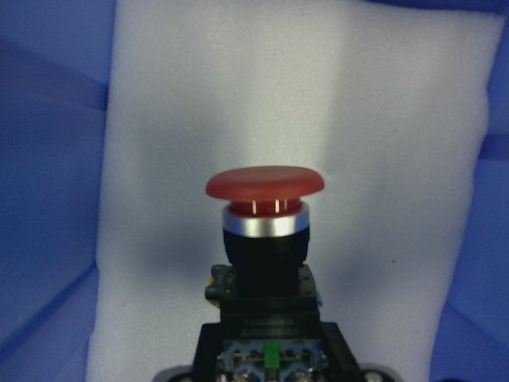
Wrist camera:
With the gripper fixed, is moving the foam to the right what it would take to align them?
no
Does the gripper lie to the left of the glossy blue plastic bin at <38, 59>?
no
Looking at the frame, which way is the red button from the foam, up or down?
down
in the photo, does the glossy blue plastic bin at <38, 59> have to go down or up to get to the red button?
down
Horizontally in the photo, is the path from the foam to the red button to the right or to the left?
left
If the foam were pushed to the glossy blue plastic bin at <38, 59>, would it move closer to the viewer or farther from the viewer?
closer
